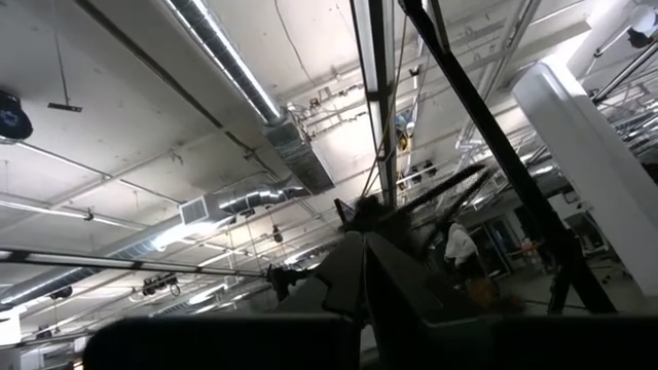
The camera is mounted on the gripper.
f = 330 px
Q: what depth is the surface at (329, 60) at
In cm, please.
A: Roughly 255.2 cm.
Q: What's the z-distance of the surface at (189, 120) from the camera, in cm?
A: Roughly 260.4 cm.
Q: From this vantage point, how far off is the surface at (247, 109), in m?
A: Roughly 2.738 m.
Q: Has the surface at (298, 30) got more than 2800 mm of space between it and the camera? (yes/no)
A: No.
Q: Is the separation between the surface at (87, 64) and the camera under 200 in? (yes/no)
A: Yes.
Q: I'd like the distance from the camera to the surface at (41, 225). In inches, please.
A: Roughly 117.4 in.
